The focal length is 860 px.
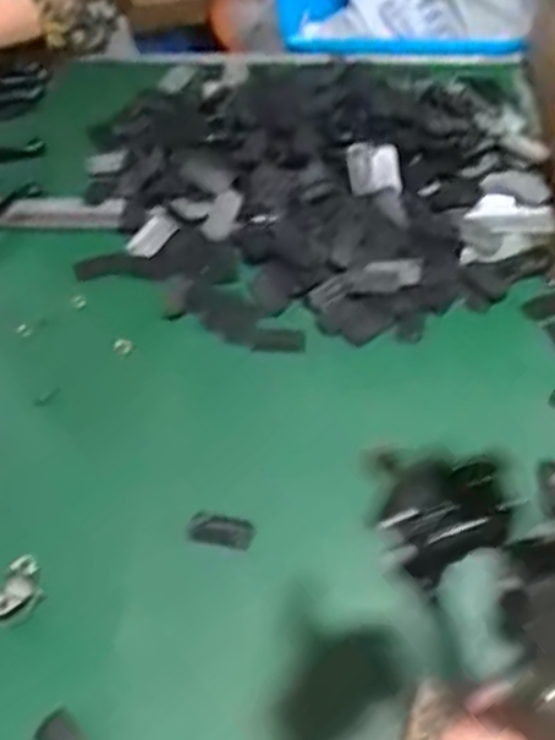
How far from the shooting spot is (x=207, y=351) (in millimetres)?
767

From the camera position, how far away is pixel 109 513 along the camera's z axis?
2.179 feet

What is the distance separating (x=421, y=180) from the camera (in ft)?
2.817

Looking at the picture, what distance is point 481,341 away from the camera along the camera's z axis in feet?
2.507

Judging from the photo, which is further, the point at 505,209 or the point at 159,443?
the point at 505,209

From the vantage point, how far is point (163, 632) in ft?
1.975

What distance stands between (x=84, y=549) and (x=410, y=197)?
458 mm

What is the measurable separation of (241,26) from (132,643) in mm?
1803

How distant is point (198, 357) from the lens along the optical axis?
0.762 metres

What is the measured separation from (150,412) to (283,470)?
0.123m

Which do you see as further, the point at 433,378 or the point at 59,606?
the point at 433,378

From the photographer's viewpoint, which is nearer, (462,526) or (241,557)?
(462,526)

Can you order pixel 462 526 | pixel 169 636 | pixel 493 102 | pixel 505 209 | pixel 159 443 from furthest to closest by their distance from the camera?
pixel 493 102 → pixel 505 209 → pixel 159 443 → pixel 169 636 → pixel 462 526

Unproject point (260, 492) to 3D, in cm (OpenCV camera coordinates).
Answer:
(-1.3, 9.7, 67.6)

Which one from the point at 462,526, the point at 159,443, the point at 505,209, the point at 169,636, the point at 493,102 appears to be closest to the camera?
the point at 462,526

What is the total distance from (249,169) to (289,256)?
0.382 feet

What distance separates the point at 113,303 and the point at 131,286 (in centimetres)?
2.7

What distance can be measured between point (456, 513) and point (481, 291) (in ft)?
1.380

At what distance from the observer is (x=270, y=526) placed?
2.156 feet

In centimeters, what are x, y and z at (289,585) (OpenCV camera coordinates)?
(0.9, 15.9, 62.3)

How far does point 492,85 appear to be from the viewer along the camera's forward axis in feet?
3.170

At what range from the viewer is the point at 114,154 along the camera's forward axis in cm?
94.9

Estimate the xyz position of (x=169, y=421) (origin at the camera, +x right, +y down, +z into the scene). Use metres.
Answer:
(-0.090, 0.043, 0.715)
